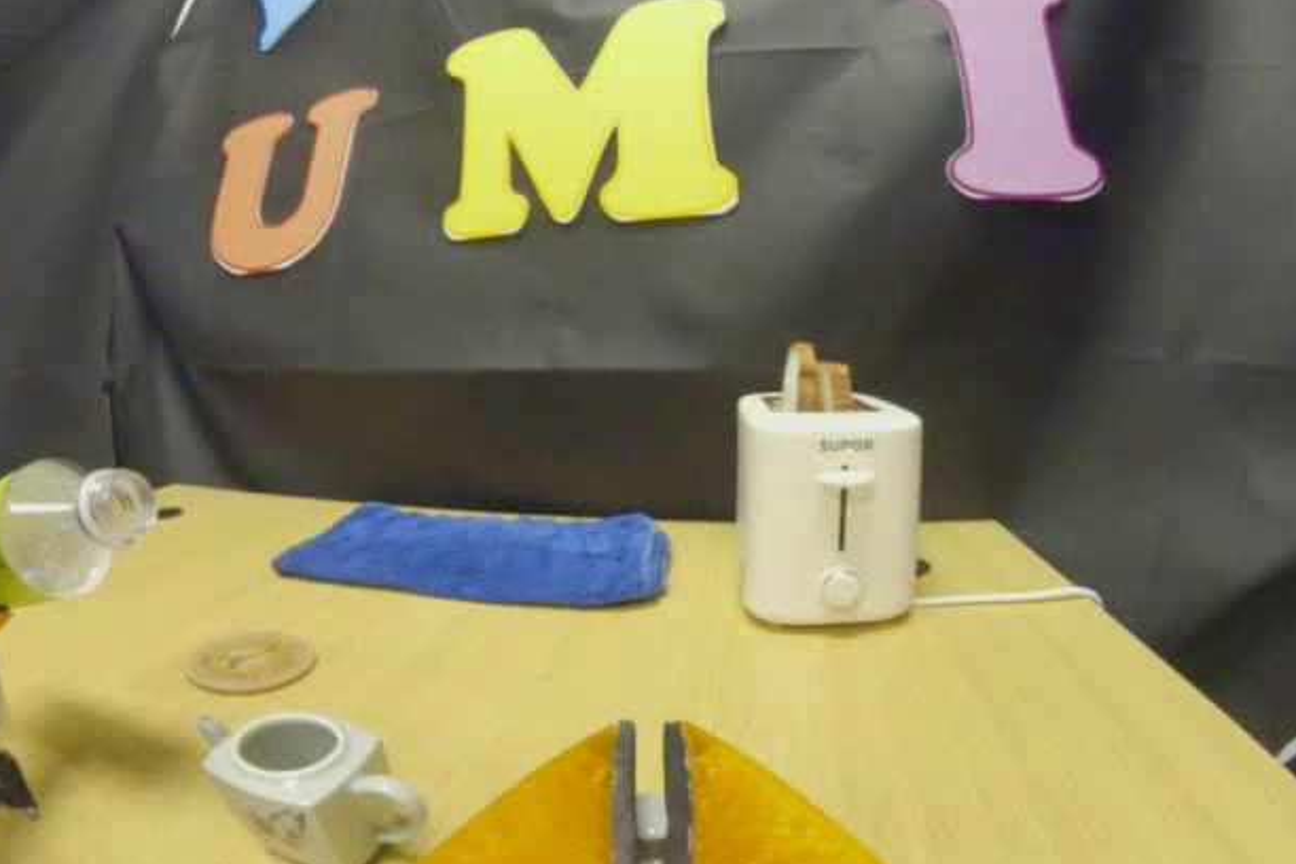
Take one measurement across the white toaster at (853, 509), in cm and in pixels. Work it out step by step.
Actual span ≈ 12.7 cm
Edges: (735, 509), (918, 509)
Span in the image = 918 − 735 = 183 px
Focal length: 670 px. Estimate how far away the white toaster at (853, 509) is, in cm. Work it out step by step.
Depth = focal length × actual span ÷ span in the image = 670 × 12.7 ÷ 183 = 46.5 cm
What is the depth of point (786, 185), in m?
0.62
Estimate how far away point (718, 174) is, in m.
0.65
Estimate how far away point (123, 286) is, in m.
0.89
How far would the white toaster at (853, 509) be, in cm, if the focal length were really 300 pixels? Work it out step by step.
Depth = focal length × actual span ÷ span in the image = 300 × 12.7 ÷ 183 = 20.8 cm
